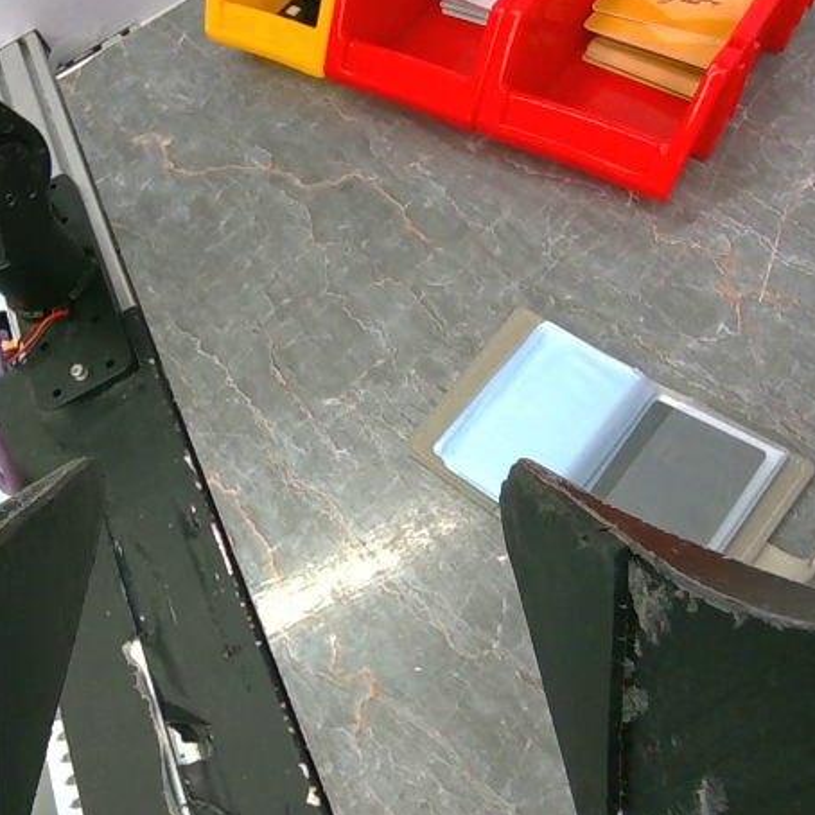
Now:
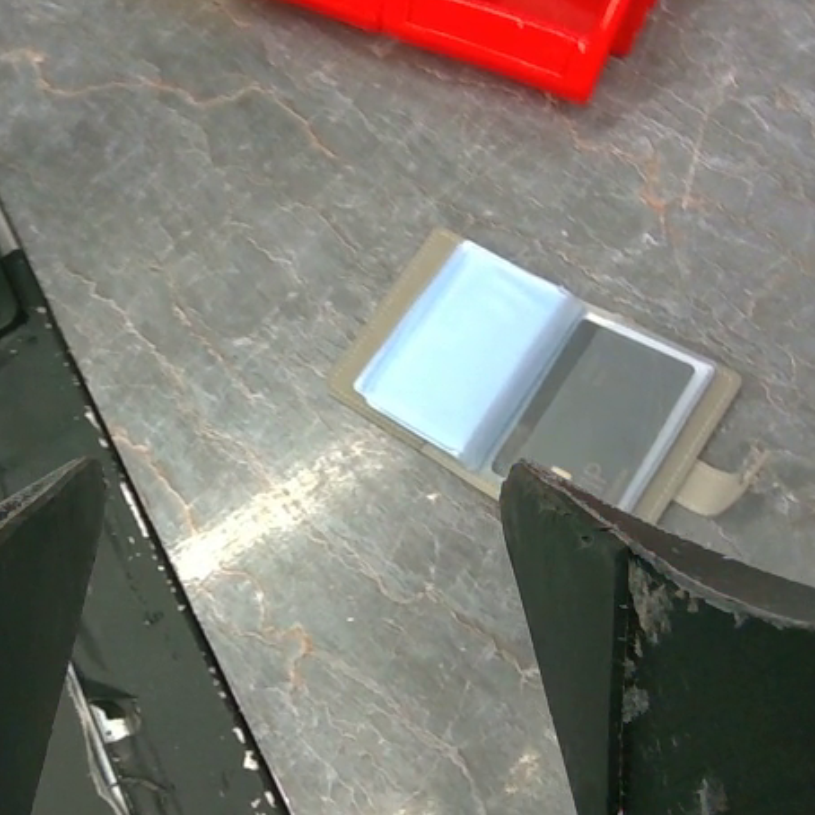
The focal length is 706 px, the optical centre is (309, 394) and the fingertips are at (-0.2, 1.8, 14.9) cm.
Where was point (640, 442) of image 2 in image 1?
[709, 521]
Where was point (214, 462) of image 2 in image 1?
[298, 510]
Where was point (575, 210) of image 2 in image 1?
[652, 299]
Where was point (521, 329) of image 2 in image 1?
[595, 405]
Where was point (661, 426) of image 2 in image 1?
[731, 507]
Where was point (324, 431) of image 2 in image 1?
[402, 489]
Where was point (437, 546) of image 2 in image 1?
[504, 606]
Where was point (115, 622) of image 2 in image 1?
[197, 651]
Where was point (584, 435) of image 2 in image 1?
[653, 509]
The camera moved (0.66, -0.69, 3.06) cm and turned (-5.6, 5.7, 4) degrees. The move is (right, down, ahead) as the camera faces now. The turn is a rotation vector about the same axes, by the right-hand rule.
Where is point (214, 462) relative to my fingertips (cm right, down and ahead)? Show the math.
Match in image 1: (298, 510)
Lens distortion: small
Corrected for the turn = (298, 510) rotated by (5.6, -5.7, -4) degrees = (234, 443)
Shift in x = 234 - 214 = 20 px
Pixels from centre = 234 - 309 = -75 px
Depth = (focal length * move right - pixels from centre * move ahead) / shift = (706 * 0.66 - (-75) * 3.06) / 20 = (465.96 - (-229.5)) / 20 = 695.46 / 20 = 34.8 cm
Right of the camera = (x - centre x) * depth / focal length = (214 - 309) * 34.8 / 706 = -4.7 cm
Down from the camera = (y - centre y) * depth / focal length = (462 - 394) * 34.8 / 706 = 3.4 cm
Offset = (right, down, depth) - fingertips = (-4.7, 3.4, 34.8) - (-0.2, 1.8, 14.9) = (-4.5, 1.6, 19.9) cm
If I closed now, would that point be between the fingertips? no
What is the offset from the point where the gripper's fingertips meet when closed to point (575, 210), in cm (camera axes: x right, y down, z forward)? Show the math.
Match in image 1: (652, 299)
Lens distortion: small, but the point shifts too little to triangulate reliably
Depth by eye ~ 35.4 cm
Right of the camera = (x - centre x) * depth / focal length = (575 - 309) * 35.4 / 706 = 13.3 cm
Down from the camera = (y - centre y) * depth / focal length = (210 - 394) * 35.4 / 706 = -9.2 cm
Offset = (right, down, depth) - fingertips = (13.3, -9.2, 35.4) - (-0.2, 1.8, 14.9) = (13.5, -11.0, 20.5) cm
If I closed now, would that point be between the fingertips? no
